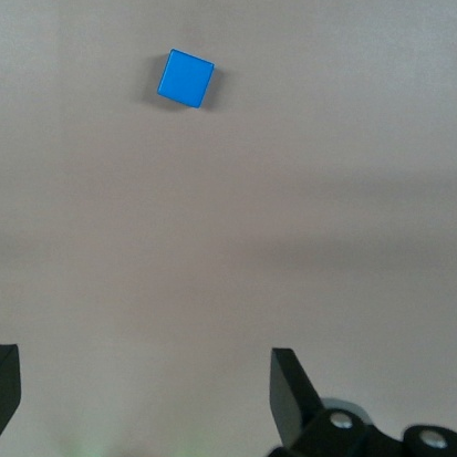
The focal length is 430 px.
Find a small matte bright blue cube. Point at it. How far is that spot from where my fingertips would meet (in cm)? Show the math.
Where the fingertips would meet: at (149, 359), depth ≈ 16.4 cm
Small matte bright blue cube: at (188, 73), depth ≈ 46.0 cm
Forward = object depth − fingertip depth = 46.0 − 16.4 = 29.6 cm
Right of the fingertips ≈ 2.3 cm
Down from the fingertips ≈ -19.9 cm
Distance = √(forward² + right² + down²) = √(29.6² + 2.3² + (-19.9)²) = 35.7 cm
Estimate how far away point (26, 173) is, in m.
0.541
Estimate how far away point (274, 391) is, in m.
0.146
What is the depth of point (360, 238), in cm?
56.4
